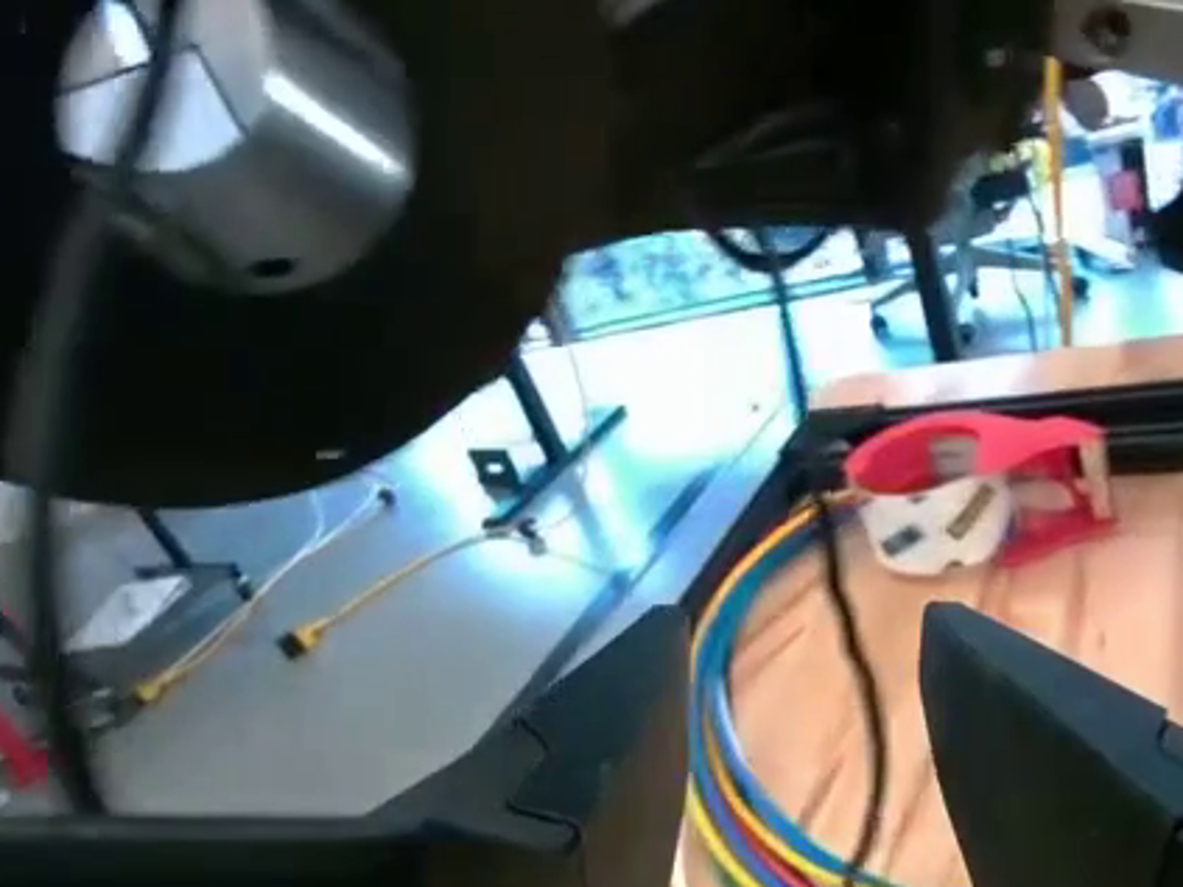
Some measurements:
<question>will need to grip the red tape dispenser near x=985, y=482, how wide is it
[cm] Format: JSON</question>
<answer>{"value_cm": 8.3}</answer>
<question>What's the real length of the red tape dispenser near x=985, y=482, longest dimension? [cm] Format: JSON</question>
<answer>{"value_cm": 12.1}</answer>
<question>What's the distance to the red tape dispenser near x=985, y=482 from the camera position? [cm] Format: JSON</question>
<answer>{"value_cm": 45.9}</answer>
